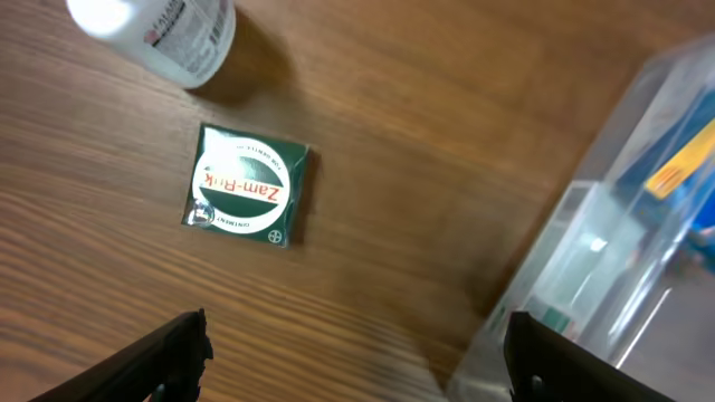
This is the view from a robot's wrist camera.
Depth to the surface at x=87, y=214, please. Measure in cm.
22.8
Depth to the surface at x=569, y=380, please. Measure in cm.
6.7
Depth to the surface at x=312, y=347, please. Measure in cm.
24.9
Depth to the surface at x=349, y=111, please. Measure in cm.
23.9
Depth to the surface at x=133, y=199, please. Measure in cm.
23.0
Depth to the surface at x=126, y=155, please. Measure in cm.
22.7
